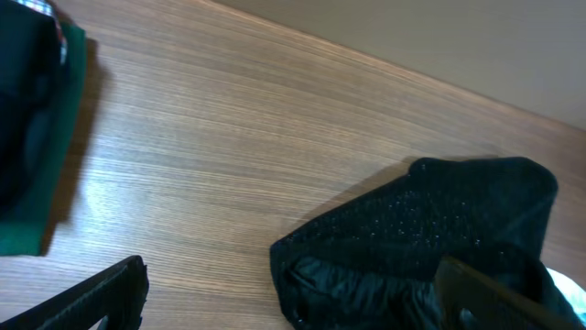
Along the gripper's pointing direction, how far is the fingertip plane from the black cloth at pixel column 464, row 209? Report lengths in centimetres. Leave out the unit.
Answer:
26.9
Which side of the fingers is the black cloth at pixel column 464, row 209 on, and how far over? Report lengths in centimetres.
Answer:
23.6 to the right
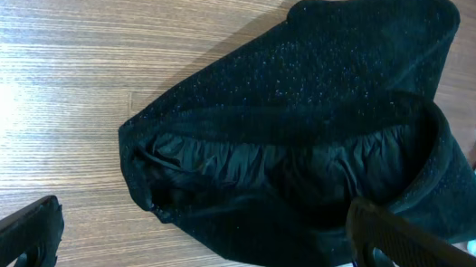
Along the gripper's pointing direction, how far is the fingertip plane from the black cloth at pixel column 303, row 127? Report lengths in centimetres. Leave out the unit.
Answer:
20.4
Which side of the fingers is the black cloth on, and how far over? Report lengths in centimetres.
Answer:
10.5 to the right
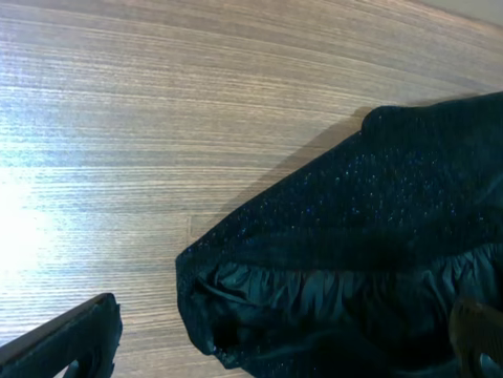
Along the gripper's pointing direction, how far is the fingertip plane from the black cloth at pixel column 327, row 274? Report lengths in centimetres. Leave out the unit.
Answer:
17.9
Which side of the fingers is the black cloth on, and how far over? Report lengths in centimetres.
Answer:
3.7 to the right
